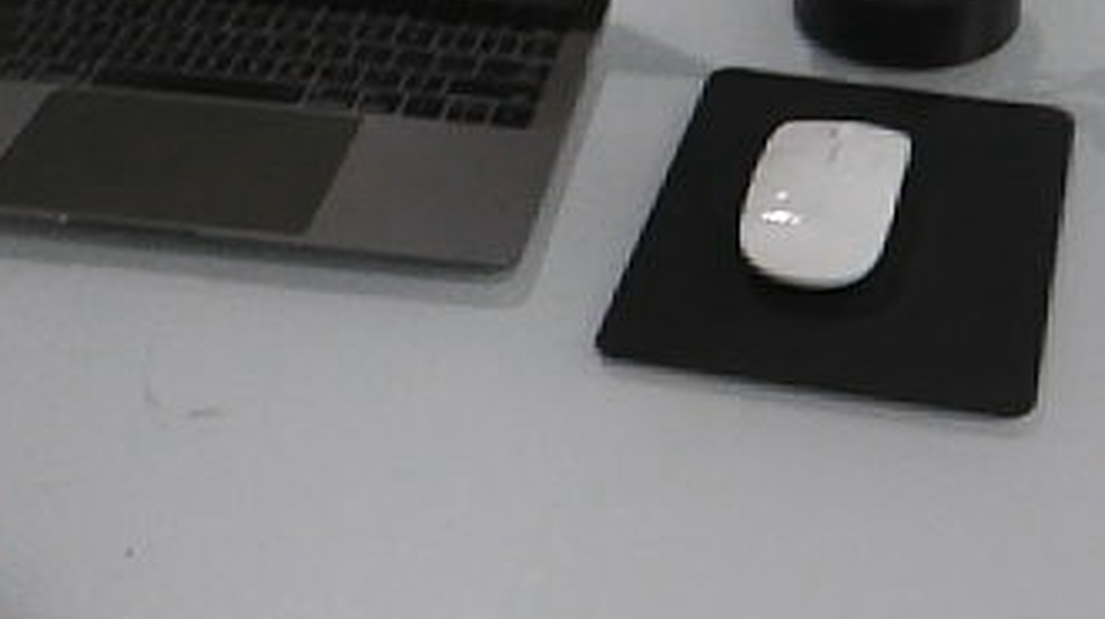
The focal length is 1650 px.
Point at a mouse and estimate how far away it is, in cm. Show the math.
Pixel: (822, 195)
Edges: (748, 184), (891, 220)
Size in pixels = √((891 − 748)² + (220 − 184)²) = 147 px
Real size ≈ 5.9 cm
Distance = focal length × real size ÷ size in pixels = 1650 × 5.9 ÷ 147 = 66.2 cm
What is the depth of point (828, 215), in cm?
64.0
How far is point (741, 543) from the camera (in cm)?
54.7
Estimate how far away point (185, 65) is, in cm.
73.5
